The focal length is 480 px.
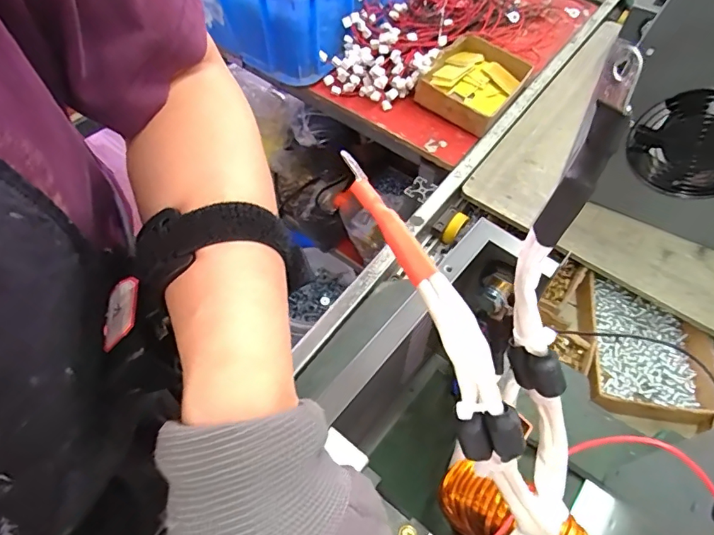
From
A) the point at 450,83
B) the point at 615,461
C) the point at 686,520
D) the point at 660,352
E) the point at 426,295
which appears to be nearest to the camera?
the point at 426,295

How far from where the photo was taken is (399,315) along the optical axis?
28.5 centimetres

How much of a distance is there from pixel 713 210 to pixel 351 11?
605 mm

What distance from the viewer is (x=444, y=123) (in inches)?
29.86

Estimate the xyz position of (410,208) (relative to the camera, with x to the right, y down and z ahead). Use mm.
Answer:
(80, -87, 708)

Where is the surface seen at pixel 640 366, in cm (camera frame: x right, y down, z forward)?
(36.6, 12.8, 59.9)

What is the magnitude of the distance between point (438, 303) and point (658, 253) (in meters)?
0.565

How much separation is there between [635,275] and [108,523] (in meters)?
0.615

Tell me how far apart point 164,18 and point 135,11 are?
1.3cm

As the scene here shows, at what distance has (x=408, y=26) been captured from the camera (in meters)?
0.831

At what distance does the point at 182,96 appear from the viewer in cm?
24.6

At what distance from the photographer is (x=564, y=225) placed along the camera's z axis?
184 millimetres

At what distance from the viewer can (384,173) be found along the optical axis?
1.168m

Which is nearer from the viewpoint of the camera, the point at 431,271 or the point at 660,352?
the point at 431,271

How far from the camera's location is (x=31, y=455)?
8.31 inches

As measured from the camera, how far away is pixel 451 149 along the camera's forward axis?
748 millimetres

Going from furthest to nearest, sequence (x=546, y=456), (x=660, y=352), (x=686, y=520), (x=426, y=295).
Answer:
1. (x=660, y=352)
2. (x=686, y=520)
3. (x=546, y=456)
4. (x=426, y=295)

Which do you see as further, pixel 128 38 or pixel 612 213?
pixel 612 213

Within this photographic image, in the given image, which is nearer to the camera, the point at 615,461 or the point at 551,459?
the point at 551,459

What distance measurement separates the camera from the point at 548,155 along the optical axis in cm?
70.1

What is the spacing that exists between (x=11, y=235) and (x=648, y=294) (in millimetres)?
644

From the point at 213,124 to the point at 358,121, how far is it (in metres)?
0.573

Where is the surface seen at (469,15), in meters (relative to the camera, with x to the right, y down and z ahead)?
(0.210, -0.469, 0.881)
